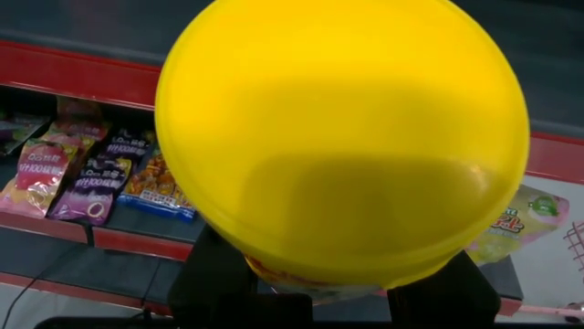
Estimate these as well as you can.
Measured from the camera, the spot at <30, 216> is 60.7 cm away.
Relative to the camera, the spot at <106, 122> sits at a depth of 74.9 cm.
In camera coordinates, the spot at <99, 181> has a depth of 64.5 cm.
The spot at <562, 103> appears at a camera distance of 27.5 cm.
